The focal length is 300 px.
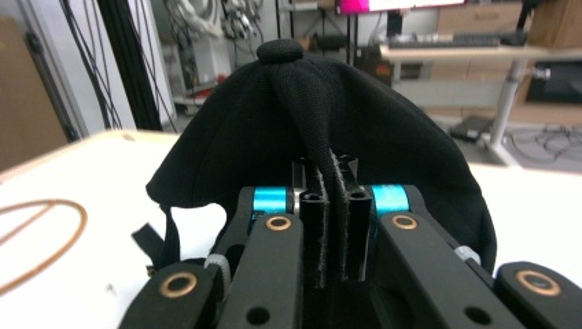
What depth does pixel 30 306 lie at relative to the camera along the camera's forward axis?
226 mm

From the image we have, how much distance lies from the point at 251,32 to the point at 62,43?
5.510ft

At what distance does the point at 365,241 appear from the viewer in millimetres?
84

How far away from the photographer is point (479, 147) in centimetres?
184.5

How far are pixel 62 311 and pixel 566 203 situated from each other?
0.457m

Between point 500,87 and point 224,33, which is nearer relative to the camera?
point 500,87

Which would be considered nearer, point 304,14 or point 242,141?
point 242,141

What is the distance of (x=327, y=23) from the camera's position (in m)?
3.154

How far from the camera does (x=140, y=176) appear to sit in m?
0.405

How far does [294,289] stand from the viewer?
2.03 inches

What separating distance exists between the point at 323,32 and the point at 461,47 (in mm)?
2144

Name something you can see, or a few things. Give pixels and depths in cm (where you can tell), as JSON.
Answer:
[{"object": "cap", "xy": [323, 130]}, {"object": "mat", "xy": [88, 180], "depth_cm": 40.5}, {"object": "wire stand", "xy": [83, 218]}]

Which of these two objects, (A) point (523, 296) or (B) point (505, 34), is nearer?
(A) point (523, 296)

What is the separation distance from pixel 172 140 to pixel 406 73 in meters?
2.443

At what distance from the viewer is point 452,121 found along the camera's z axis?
2.306m

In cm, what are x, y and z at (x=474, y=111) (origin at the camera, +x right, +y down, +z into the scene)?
(143.0, -40.8, 231.5)

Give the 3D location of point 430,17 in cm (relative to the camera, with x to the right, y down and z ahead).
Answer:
(113.6, -119.9, 241.7)

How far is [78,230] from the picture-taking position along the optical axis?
30.1 centimetres
